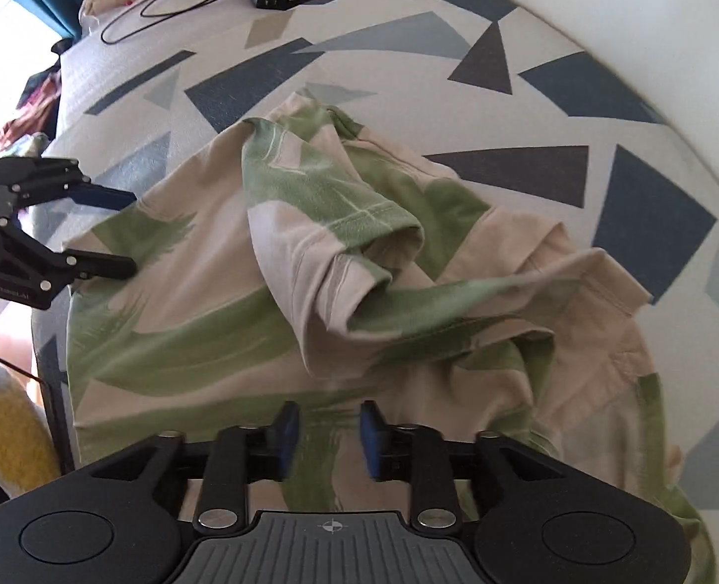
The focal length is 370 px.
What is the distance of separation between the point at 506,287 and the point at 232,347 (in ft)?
0.449

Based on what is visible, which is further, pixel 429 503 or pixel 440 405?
pixel 440 405

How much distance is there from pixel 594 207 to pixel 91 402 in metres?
0.358

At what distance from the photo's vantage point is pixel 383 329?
0.465 feet

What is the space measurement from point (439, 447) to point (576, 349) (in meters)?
0.116

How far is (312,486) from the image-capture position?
152 millimetres

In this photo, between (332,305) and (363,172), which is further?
(363,172)

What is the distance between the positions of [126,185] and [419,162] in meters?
0.272

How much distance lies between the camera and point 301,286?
0.149m

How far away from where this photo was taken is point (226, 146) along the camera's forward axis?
0.704 feet

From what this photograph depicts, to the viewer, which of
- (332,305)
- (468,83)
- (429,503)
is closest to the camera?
(429,503)

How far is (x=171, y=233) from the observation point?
218 mm

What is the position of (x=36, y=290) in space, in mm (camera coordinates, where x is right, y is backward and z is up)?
(-205, -171, 6)

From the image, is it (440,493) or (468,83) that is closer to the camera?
(440,493)

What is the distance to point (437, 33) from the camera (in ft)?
1.044

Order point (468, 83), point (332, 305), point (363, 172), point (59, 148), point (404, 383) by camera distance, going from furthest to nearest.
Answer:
point (59, 148), point (468, 83), point (363, 172), point (404, 383), point (332, 305)

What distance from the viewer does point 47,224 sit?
29.8 centimetres

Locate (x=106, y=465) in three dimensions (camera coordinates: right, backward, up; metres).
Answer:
(-0.061, -0.068, -0.041)

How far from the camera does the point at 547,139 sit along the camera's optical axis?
0.254 m

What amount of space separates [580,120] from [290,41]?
31.2cm

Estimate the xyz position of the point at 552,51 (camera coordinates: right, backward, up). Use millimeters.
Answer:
(209, -294, 256)

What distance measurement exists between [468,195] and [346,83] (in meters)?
0.167

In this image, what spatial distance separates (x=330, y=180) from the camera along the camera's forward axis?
0.176 metres
